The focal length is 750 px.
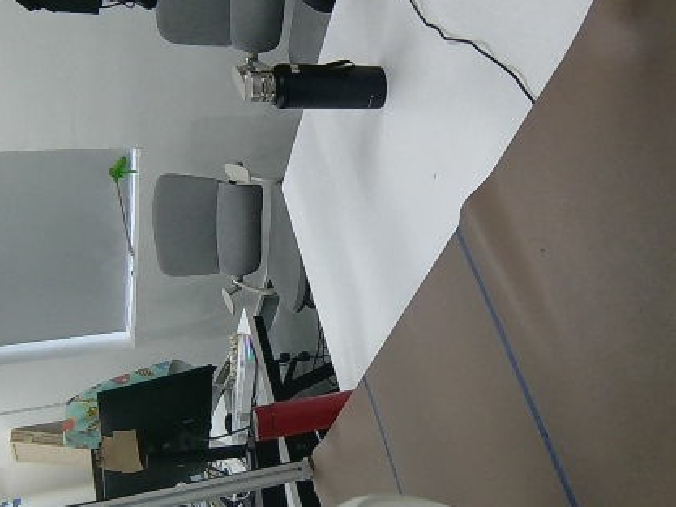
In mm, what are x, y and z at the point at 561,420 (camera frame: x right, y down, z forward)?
(218, 163, 713)

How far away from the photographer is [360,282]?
4.707 feet

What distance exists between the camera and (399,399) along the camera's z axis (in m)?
1.07

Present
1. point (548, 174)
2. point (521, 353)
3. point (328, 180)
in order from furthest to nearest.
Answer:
1. point (328, 180)
2. point (521, 353)
3. point (548, 174)

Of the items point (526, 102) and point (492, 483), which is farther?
point (526, 102)

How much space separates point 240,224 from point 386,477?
2.04 m

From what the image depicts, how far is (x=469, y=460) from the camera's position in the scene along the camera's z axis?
889mm

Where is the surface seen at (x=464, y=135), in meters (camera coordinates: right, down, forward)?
(0.176, -0.165, 1.040)

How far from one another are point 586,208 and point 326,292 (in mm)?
1011

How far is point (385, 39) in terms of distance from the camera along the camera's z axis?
4.098 feet

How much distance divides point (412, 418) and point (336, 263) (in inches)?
22.25

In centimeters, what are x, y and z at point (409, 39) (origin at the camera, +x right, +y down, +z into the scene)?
(11.1, -33.1, 116.9)

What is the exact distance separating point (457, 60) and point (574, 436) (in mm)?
563

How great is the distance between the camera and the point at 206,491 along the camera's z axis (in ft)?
4.57

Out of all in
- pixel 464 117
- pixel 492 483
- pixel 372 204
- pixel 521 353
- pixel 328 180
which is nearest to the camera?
pixel 521 353

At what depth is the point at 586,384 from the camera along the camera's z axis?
2.209ft

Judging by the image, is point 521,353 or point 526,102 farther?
point 526,102

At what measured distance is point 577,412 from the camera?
0.69 metres

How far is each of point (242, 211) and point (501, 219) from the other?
7.675 feet

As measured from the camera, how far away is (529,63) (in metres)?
0.89

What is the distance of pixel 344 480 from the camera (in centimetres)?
131.8

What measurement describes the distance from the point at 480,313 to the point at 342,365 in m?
0.77

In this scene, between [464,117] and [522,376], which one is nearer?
[522,376]
